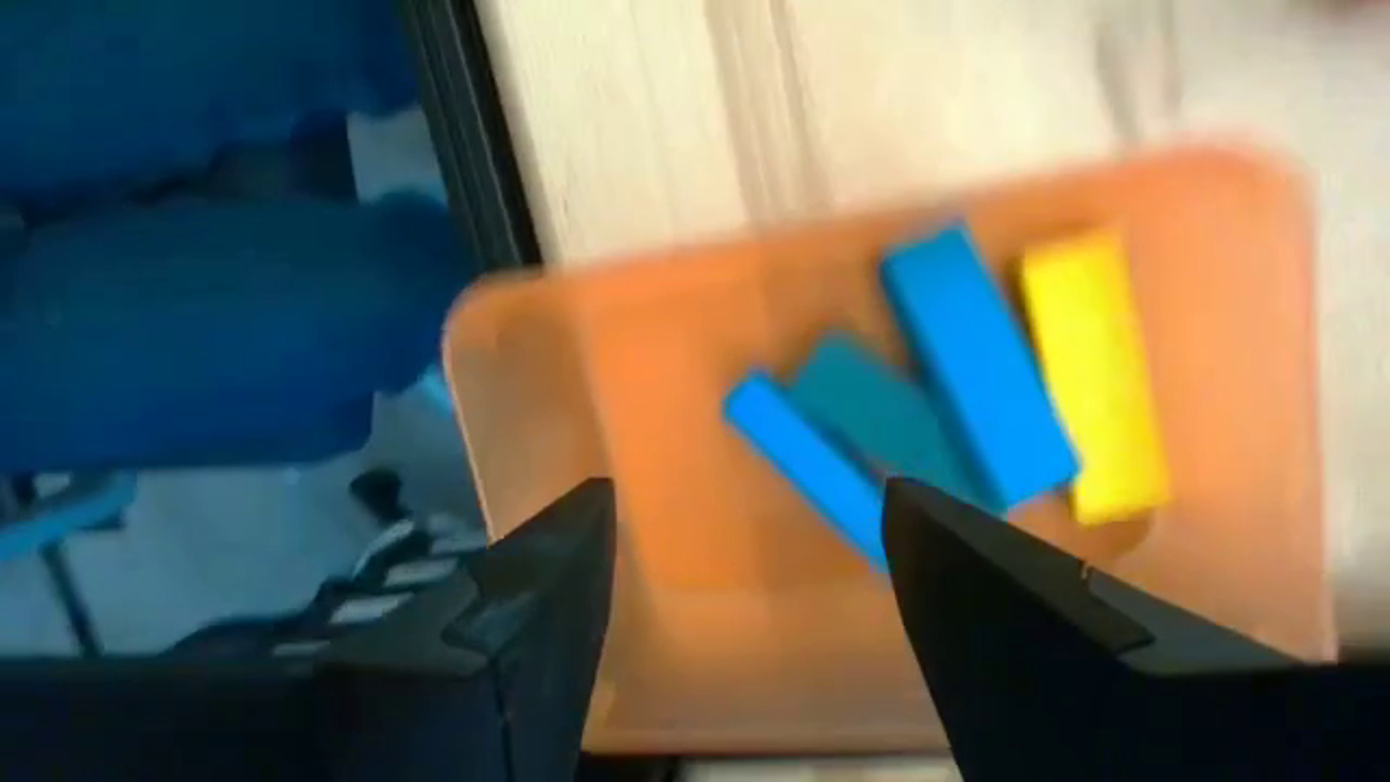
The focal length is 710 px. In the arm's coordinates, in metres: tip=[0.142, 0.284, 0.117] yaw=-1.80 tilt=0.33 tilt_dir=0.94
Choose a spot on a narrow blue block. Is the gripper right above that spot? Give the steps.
Narrow blue block: pixel (963, 333)
Going straight down, the gripper lands at: (836, 379)
Error right in the picture ≈ 0.033 m
Error up in the picture ≈ 0.016 m
Picture right, in the arm's axes = (cos(yaw), sin(yaw)) = (cos(-1.80), sin(-1.80)) = (-0.227, -0.974)
Picture up, in the arm's axes = (-sin(yaw), cos(yaw)) = (0.974, -0.227)
Move = error right × picture right + error up × picture up = 0.033 × (-0.227, -0.974) + 0.016 × (0.974, -0.227) = (0.008, -0.036) m
Goal = tip + move = (0.142, 0.284) + (0.008, -0.036) = (0.150, 0.248) m
Distance to move = √(0.008² + (-0.036)²) = 0.037 m
Lined up (within 0.02 m)? 0.037 ≥ 0.02, so no
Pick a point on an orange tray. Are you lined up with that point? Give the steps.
Orange tray: pixel (761, 663)
Going straight down, the gripper lands at: (836, 379)
Error right in the picture ≈ -0.022 m
Error up in the picture ≈ -0.108 m
Picture right, in the arm's axes = (cos(yaw), sin(yaw)) = (cos(-1.80), sin(-1.80)) = (-0.227, -0.974)
Picture up, in the arm's axes = (-sin(yaw), cos(yaw)) = (0.974, -0.227)
Move = error right × picture right + error up × picture up = -0.022 × (-0.227, -0.974) + (-0.108) × (0.974, -0.227) = (-0.100, 0.046) m
Goal = tip + move = (0.142, 0.284) + (-0.100, 0.046) = (0.042, 0.330) m
Distance to move = √((-0.100)² + 0.046²) = 0.110 m
Lined up (within 0.02 m)? 0.110 ≥ 0.02, so no
